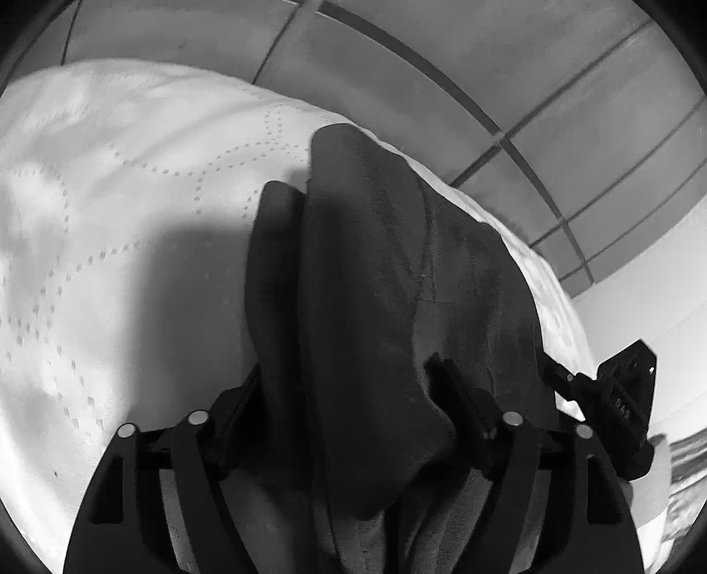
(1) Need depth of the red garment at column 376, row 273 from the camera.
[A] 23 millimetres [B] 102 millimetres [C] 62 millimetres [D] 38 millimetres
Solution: B
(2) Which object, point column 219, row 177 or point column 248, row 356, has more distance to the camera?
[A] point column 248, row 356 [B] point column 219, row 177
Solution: B
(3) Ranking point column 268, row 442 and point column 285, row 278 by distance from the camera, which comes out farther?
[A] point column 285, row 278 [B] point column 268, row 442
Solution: A
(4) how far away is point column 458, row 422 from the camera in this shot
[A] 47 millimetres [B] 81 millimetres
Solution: B
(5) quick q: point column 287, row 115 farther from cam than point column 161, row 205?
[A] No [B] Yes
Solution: B
